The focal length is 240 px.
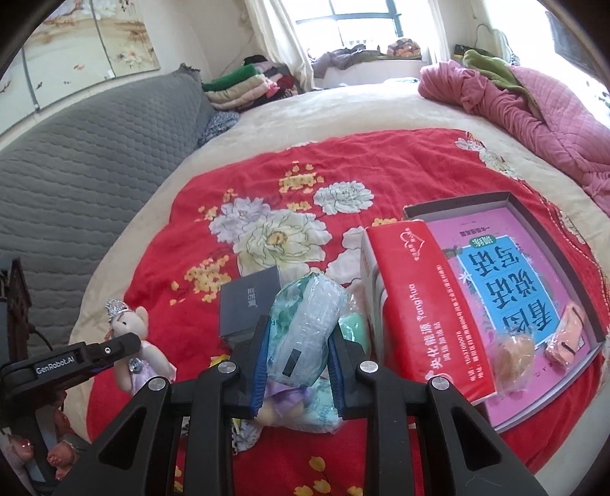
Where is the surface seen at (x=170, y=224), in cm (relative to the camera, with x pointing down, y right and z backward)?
(-9.1, -32.4, -51.8)

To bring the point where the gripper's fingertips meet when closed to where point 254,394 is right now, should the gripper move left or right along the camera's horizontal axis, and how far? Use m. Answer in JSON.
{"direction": "left", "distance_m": 0.017}

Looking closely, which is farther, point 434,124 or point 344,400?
point 434,124

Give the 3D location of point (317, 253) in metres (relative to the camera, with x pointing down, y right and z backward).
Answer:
(-0.011, 0.023, -0.335)

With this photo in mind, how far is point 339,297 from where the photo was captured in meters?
0.114

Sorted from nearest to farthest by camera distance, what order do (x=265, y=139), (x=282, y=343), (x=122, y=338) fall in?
1. (x=282, y=343)
2. (x=122, y=338)
3. (x=265, y=139)

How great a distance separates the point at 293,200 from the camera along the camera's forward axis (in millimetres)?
451

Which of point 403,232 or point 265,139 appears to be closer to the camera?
point 403,232

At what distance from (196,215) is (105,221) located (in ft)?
1.270

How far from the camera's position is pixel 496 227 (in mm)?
266

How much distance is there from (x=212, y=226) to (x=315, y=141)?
368 mm

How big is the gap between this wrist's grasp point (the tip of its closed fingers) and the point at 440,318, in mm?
102

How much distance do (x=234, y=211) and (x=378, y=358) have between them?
41.2cm

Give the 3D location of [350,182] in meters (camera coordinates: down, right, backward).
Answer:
(-0.155, 0.098, -0.440)

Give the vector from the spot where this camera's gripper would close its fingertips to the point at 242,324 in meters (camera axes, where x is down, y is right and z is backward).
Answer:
(0.025, -0.057, -0.089)

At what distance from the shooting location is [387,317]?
0.539 feet

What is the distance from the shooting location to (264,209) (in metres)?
0.451

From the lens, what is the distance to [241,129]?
104.8 centimetres

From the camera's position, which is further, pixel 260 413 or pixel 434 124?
pixel 434 124

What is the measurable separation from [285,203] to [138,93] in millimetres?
1104

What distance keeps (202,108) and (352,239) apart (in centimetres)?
159.6

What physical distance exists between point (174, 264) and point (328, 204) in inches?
12.18

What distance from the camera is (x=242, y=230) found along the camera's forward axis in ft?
1.413

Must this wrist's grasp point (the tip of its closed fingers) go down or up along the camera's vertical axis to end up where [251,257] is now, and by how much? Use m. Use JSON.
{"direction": "up", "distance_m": 0.043}

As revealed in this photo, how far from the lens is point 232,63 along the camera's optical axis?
1.764m

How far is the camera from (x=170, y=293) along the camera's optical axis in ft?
1.167

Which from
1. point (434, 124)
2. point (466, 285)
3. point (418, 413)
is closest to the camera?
point (418, 413)
